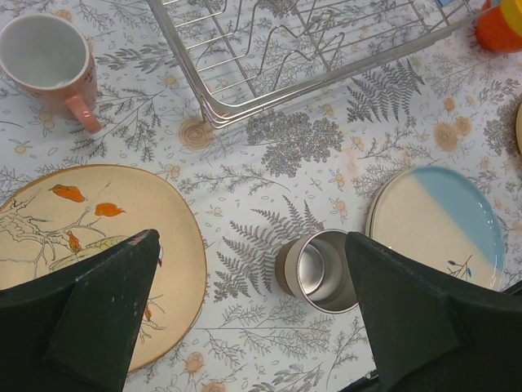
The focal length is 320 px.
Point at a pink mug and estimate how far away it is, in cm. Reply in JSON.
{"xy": [46, 56], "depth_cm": 30.0}
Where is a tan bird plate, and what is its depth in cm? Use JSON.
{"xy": [75, 212], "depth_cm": 31.5}
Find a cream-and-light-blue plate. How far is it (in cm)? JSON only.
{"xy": [430, 214], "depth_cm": 42.0}
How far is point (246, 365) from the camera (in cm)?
34.2
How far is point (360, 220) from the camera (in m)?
0.410
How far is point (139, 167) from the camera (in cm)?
35.0
